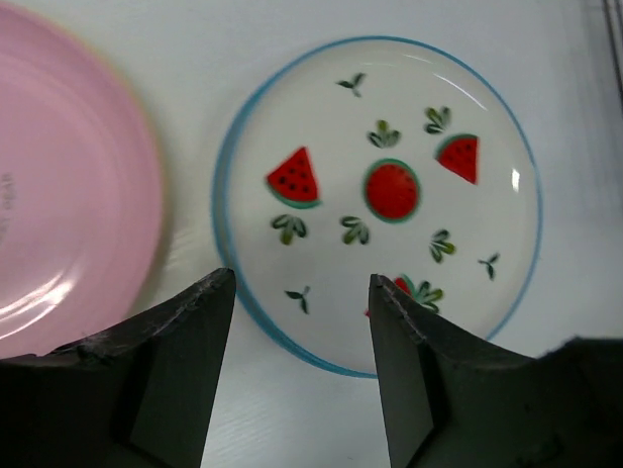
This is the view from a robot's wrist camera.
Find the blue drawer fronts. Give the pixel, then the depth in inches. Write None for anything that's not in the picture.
None
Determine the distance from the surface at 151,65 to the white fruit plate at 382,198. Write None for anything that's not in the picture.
Approx. 6.2 in
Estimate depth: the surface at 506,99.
Approx. 11.7 in
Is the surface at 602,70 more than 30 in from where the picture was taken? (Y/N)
N
